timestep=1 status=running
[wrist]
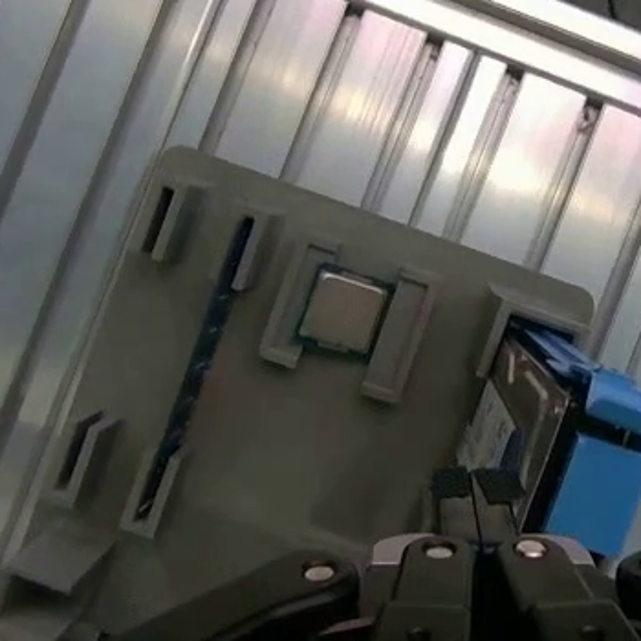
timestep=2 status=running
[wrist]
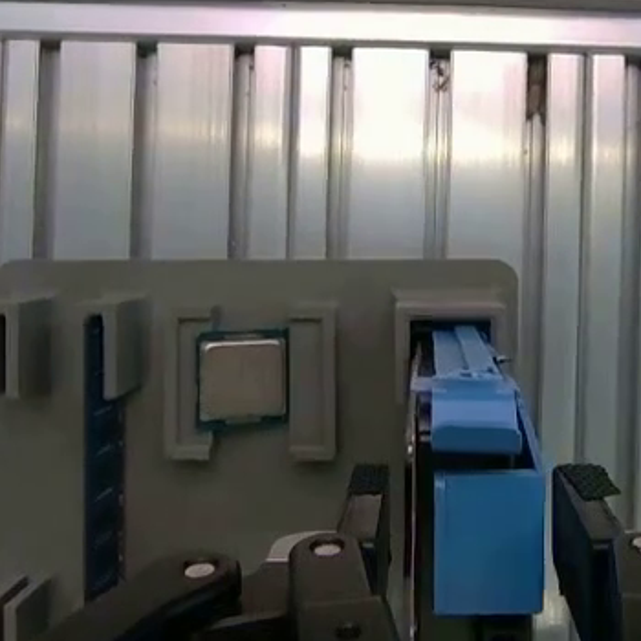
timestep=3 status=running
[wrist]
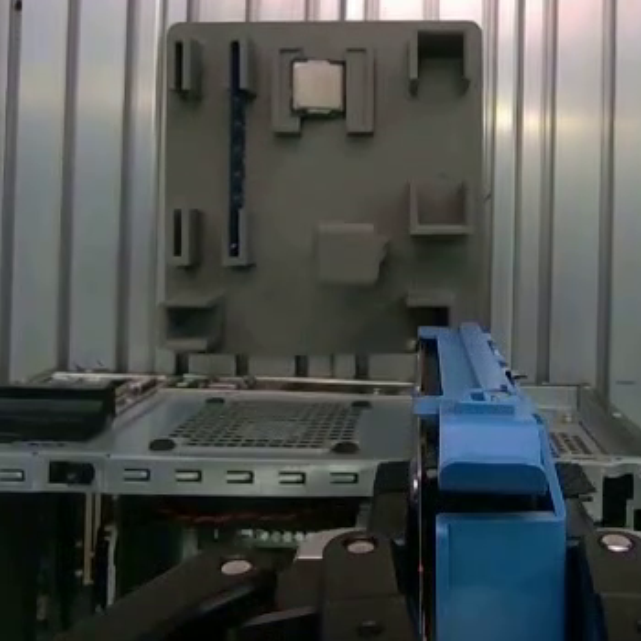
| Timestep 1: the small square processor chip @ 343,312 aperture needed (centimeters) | 3.0 |
